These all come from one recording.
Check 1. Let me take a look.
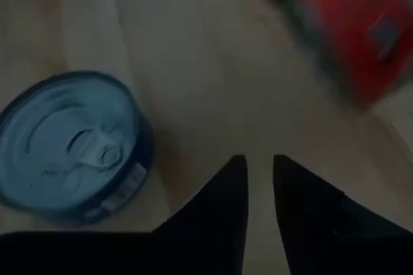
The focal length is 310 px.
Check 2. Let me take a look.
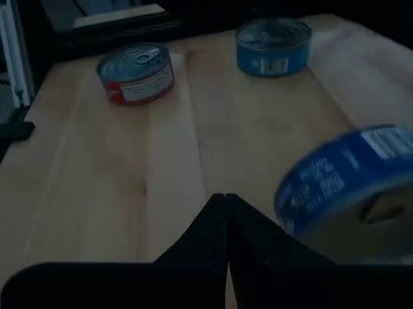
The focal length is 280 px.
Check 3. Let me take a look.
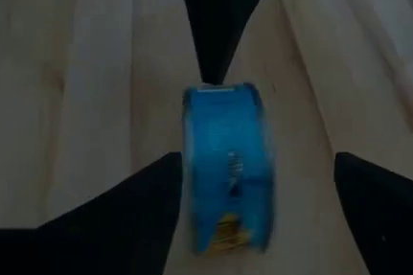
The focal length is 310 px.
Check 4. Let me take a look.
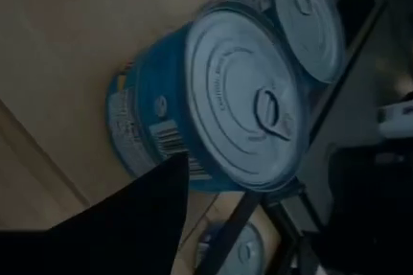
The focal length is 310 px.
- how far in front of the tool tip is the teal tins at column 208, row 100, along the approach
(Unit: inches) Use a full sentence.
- The forward offset of the teal tins at column 208, row 100 from the gripper's fingertips along the gripper's pointing direction is 0.8 inches.
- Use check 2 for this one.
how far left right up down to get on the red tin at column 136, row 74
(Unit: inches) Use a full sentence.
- Aligning the claw with the red tin at column 136, row 74 in the gripper's own frame takes 3.0 inches left and 1.3 inches up.
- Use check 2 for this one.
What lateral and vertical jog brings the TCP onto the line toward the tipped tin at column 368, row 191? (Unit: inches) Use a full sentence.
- To aim the arm at the tipped tin at column 368, row 191, jog it 2.1 inches right and 0.3 inches up.
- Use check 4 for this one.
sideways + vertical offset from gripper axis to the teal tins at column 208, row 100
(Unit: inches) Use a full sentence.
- For a straight-on approach to the teal tins at column 208, row 100, shift the end effector 0.8 inches left and 0.7 inches up.
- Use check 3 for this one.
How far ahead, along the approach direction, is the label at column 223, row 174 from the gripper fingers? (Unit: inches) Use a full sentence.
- The label at column 223, row 174 lies ahead of the gripper tips, along the gripper axis, by 0.3 inches.
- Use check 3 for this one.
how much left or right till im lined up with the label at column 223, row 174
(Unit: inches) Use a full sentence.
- Seen from the wrist camera, the label at column 223, row 174 is offset from the fingertips by 0.5 inches left.
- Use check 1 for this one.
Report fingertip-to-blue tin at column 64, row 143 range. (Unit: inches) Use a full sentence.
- Distance from the claw tips to the blue tin at column 64, row 143 is estimated at 4.5 inches.
